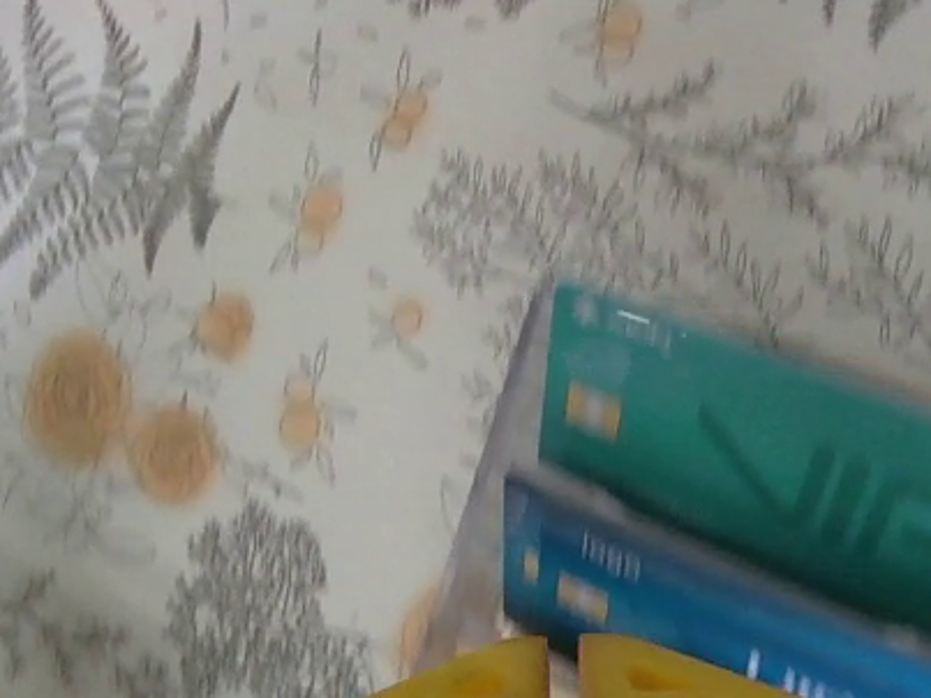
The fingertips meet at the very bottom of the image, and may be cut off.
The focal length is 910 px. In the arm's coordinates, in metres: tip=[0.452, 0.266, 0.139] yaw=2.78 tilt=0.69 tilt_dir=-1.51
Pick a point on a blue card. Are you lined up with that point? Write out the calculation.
Blue card: at (733, 627)
Going straight down, the gripper lands at: (685, 606)
Error right in the picture ≈ 0.008 m
Error up in the picture ≈ -0.003 m
Picture right, in the arm's axes = (cos(yaw), sin(yaw)) = (cos(2.78), sin(2.78)) = (-0.935, 0.354)
Picture up, in the arm's axes = (-sin(yaw), cos(yaw)) = (-0.354, -0.935)
Move = error right × picture right + error up × picture up = 0.008 × (-0.935, 0.354) + (-0.003) × (-0.354, -0.935) = (-0.006, 0.006) m
New position = tip + move = (0.452, 0.266) + (-0.006, 0.006) = (0.446, 0.272) m
Distance to move = √((-0.006)² + 0.006²) = 0.008 m
Lined up (within 0.02 m)? 0.008 < 0.02, so yes
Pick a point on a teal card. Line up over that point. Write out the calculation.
Teal card: at (825, 465)
Going straight down, the gripper lands at: (685, 606)
Error right in the picture ≈ 0.025 m
Error up in the picture ≈ 0.023 m
Picture right, in the arm's axes = (cos(yaw), sin(yaw)) = (cos(2.78), sin(2.78)) = (-0.935, 0.354)
Picture up, in the arm's axes = (-sin(yaw), cos(yaw)) = (-0.354, -0.935)
Move = error right × picture right + error up × picture up = 0.025 × (-0.935, 0.354) + 0.023 × (-0.354, -0.935) = (-0.032, -0.013) m
New position = tip + move = (0.452, 0.266) + (-0.032, -0.013) = (0.420, 0.253) m
Distance to move = √((-0.032)² + (-0.013)²) = 0.035 m
Lined up to begin with (within 0.02 m)? 0.035 ≥ 0.02, so no
